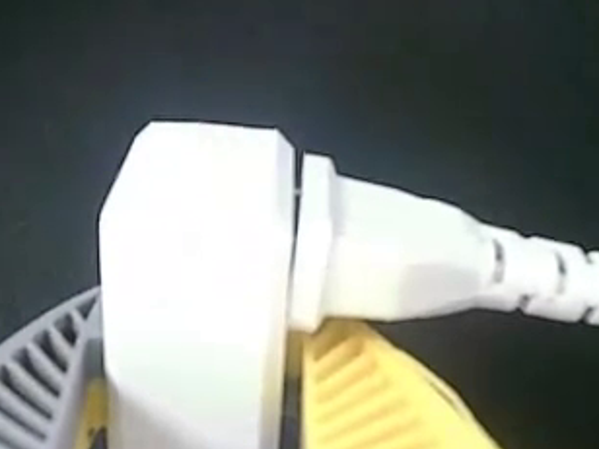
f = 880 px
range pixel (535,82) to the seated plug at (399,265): 10 centimetres
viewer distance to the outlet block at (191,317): 10 centimetres
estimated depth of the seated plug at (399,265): 10 centimetres
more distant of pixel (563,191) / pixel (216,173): Pixel (563,191)
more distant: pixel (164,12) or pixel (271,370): Pixel (164,12)
